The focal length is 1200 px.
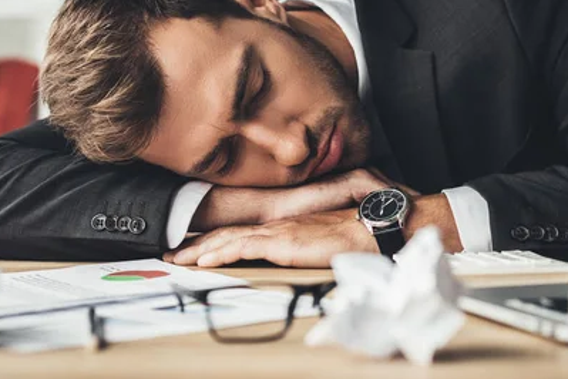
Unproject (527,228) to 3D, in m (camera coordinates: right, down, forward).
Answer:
(0.30, 0.05, 1.50)

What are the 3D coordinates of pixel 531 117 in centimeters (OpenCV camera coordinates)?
(40, -12, 192)

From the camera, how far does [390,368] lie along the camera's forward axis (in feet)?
2.31

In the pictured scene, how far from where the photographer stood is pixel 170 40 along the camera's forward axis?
166 centimetres

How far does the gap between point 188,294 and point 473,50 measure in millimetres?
1138

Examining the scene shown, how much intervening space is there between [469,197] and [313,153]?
10.5 inches

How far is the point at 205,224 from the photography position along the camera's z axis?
5.28ft

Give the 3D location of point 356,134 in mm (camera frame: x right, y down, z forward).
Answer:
(108, -82, 1786)

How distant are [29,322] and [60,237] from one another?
2.12 feet

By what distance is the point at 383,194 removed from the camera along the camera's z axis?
60.5 inches

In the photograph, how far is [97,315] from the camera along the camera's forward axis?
89 cm

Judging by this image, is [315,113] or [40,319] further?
[315,113]

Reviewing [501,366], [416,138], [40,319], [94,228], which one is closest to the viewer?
[501,366]

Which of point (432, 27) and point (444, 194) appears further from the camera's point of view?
point (432, 27)

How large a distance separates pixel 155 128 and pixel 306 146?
8.3 inches

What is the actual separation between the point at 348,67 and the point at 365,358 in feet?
4.23

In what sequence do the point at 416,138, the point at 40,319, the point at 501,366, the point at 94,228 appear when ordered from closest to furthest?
the point at 501,366 → the point at 40,319 → the point at 94,228 → the point at 416,138

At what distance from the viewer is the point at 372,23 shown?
1911mm

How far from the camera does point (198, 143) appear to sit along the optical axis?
1.64m

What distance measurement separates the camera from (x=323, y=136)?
172 centimetres

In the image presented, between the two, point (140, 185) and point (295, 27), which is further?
point (295, 27)

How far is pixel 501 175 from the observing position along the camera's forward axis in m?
1.59

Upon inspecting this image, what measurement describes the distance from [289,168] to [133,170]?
22 cm
